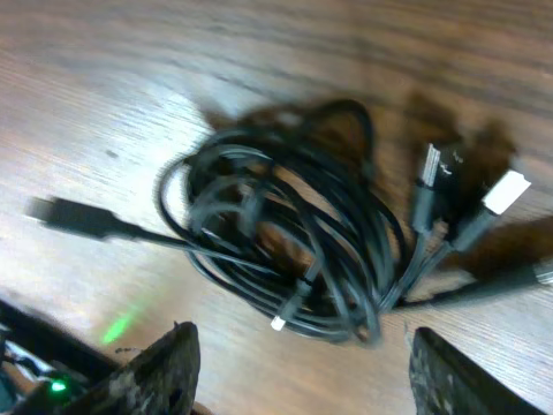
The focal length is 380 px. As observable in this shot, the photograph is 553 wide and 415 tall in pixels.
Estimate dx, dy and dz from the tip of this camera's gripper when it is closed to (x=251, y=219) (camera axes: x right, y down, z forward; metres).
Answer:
(-0.017, -0.030, 0.044)

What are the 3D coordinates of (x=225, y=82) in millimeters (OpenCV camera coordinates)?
(-18, -45, 136)

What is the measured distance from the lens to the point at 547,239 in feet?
0.351

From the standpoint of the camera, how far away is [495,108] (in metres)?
0.096

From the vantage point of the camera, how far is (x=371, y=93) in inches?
4.38

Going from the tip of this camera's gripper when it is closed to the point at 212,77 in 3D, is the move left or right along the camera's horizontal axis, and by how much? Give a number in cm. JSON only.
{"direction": "left", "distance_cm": 3.1}

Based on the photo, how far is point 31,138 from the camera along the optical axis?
225 mm

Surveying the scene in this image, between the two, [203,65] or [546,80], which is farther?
[203,65]

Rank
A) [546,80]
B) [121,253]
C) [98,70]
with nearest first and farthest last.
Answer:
1. [546,80]
2. [98,70]
3. [121,253]

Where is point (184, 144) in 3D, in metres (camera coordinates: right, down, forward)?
(-0.039, -0.027, 0.164)

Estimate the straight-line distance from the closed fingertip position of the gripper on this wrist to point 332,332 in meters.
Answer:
0.060

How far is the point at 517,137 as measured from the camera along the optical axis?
0.318 feet

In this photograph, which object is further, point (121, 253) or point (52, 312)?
point (52, 312)

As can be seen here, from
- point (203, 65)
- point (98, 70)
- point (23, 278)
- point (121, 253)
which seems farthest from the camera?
point (23, 278)

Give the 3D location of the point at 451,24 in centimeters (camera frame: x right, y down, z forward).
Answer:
(4.5, -4.7, 9.1)

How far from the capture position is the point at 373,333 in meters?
0.145

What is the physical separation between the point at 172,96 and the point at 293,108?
0.054 meters

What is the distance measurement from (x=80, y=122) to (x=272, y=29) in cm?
12.4

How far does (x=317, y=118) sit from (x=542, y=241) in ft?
0.265

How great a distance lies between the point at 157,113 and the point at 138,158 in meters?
0.032

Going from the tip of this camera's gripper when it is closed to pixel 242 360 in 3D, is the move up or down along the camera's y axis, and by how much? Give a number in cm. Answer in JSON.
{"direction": "down", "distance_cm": 6.6}

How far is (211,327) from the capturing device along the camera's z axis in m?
0.246

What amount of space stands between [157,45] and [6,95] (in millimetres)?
122

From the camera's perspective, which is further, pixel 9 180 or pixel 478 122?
pixel 9 180

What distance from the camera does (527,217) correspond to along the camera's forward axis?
10.7cm

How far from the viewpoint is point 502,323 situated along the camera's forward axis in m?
0.132

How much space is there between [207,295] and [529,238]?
0.559ft
